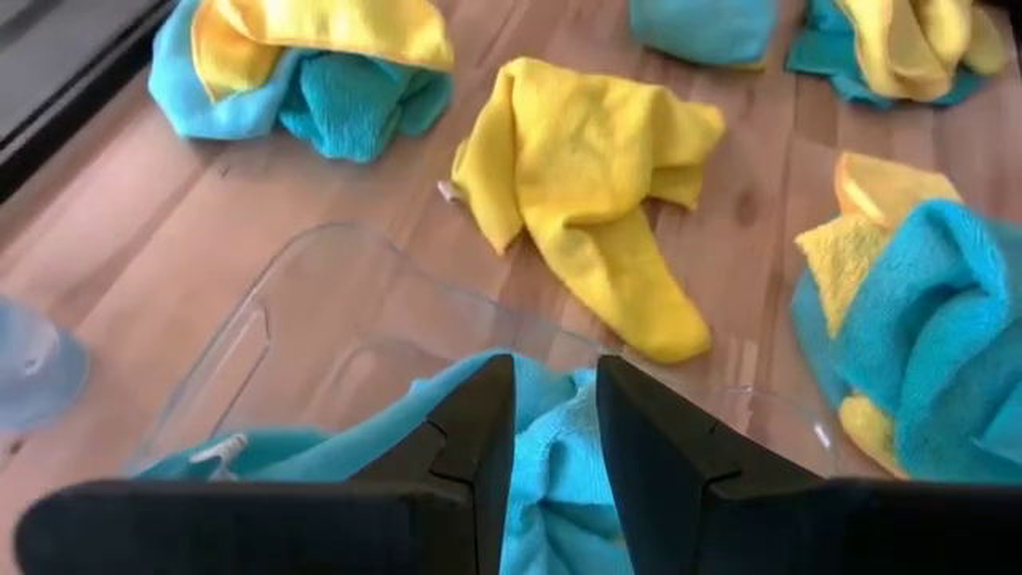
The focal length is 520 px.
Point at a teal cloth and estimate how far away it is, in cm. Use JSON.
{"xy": [923, 350], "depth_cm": 29.4}
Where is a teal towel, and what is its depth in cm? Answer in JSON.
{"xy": [714, 32], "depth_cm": 44.8}
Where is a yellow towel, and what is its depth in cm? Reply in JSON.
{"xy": [586, 142], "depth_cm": 36.3}
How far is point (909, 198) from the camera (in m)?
0.362
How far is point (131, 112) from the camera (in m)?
0.373
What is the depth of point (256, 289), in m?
0.327
